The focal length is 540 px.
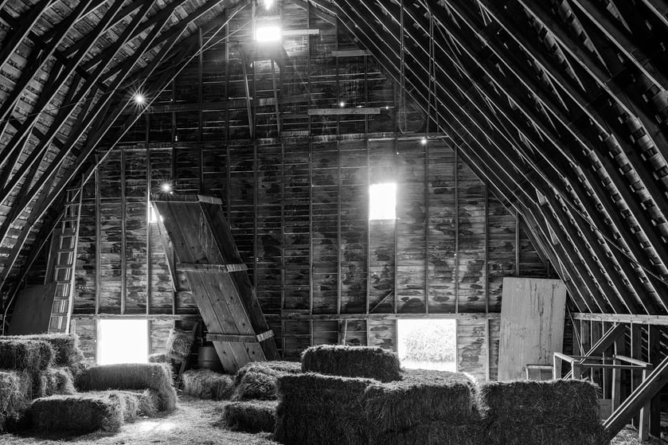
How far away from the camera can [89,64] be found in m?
10.4

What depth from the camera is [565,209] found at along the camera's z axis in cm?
828

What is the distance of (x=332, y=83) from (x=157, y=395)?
7.34 m

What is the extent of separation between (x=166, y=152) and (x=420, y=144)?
18.7ft

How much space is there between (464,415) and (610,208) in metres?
3.02

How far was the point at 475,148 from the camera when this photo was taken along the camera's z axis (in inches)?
402

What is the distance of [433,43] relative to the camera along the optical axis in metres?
7.53

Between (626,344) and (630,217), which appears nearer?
(630,217)

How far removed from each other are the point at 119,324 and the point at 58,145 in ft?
16.3

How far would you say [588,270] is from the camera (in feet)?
28.8

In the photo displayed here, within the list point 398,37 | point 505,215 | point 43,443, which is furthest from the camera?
point 505,215

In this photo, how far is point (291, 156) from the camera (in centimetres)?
1213

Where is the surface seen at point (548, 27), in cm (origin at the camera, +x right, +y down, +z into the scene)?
(192, -175, 487)

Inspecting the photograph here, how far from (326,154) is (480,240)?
382cm

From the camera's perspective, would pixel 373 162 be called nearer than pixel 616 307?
No

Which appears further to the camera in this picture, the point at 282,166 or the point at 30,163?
the point at 282,166

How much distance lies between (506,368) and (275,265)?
208 inches

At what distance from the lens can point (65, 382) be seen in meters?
9.16

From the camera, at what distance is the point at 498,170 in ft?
32.6

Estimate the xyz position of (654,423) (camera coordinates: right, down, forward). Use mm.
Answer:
(4414, 2778, 7374)

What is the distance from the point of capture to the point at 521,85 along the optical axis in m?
6.81

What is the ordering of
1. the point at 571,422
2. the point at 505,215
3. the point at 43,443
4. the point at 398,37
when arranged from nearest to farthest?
the point at 571,422
the point at 43,443
the point at 398,37
the point at 505,215

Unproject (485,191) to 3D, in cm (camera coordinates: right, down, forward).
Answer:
(321, -66, 1148)
